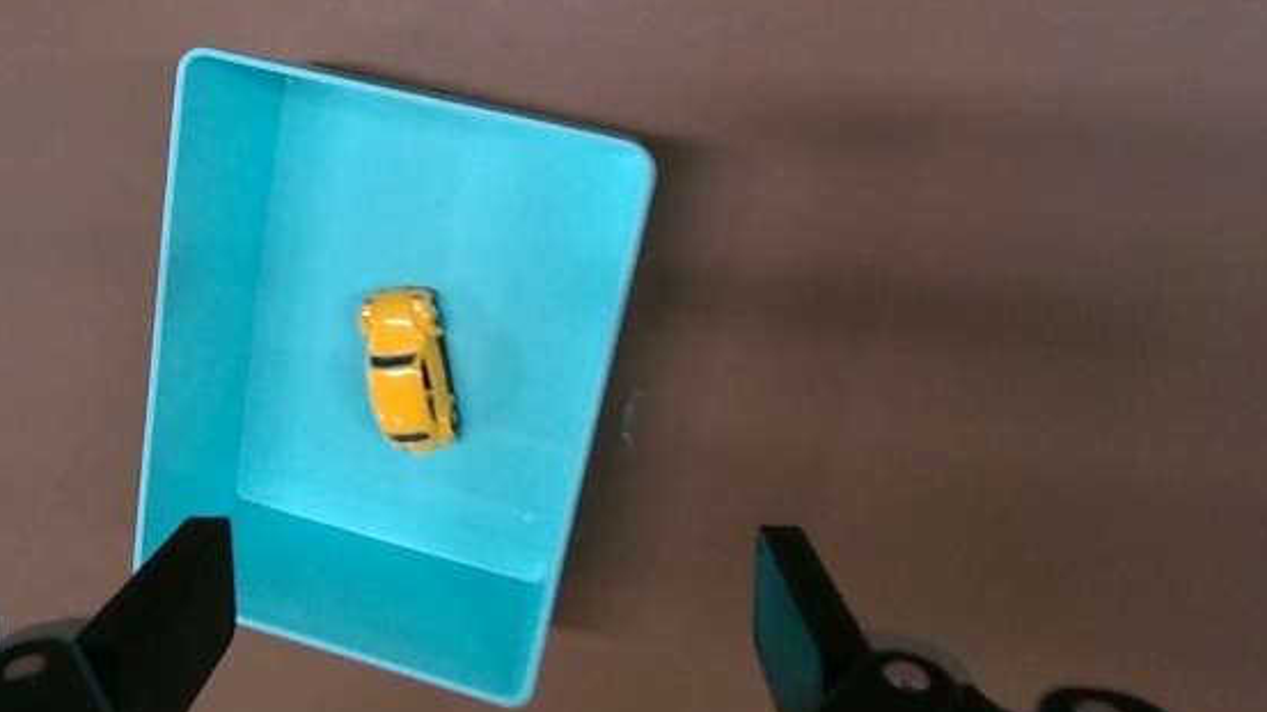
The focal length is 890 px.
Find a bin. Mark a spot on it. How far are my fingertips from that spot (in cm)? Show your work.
Where the fingertips would meet: at (496, 576), depth: about 16.4 cm
Bin: at (216, 275), depth: about 52.0 cm
Ahead = object depth - fingertip depth = 52.0 - 16.4 = 35.6 cm
Right of the fingertips: about -18.7 cm
Down from the fingertips: about -4.2 cm
Straight-line distance = sqrt(ahead^2 + right^2 + down^2) = sqrt(35.6^2 + (-18.7)^2 + (-4.2)^2) = 40.4 cm
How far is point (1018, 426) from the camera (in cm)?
51.0
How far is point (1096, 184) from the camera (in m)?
0.476
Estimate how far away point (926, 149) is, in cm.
48.6
